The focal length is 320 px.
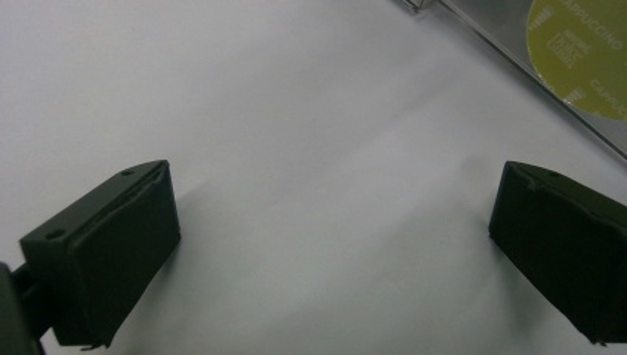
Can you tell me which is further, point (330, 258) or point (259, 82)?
point (259, 82)

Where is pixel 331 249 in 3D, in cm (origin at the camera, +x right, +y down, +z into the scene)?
(0.5, 2.1, 9.5)

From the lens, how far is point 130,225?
0.216ft

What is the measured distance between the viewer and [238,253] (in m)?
0.10

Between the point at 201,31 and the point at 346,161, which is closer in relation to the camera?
the point at 346,161

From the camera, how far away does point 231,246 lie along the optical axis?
0.313ft

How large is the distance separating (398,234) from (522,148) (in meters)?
0.05

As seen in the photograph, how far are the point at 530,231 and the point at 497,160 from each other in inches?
1.63

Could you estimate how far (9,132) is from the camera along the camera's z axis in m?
0.11

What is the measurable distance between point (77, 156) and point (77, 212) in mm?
58

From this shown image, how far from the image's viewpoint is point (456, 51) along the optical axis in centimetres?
12.4

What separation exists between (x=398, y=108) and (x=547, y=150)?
0.05m

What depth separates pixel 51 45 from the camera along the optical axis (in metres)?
0.12

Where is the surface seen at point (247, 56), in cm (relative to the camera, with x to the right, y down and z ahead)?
(-2.5, -4.6, 12.3)

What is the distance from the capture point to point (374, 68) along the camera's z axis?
0.12 meters

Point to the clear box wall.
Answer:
(505, 33)

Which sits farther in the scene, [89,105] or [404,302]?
[89,105]

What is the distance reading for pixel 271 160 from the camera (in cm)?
10.6
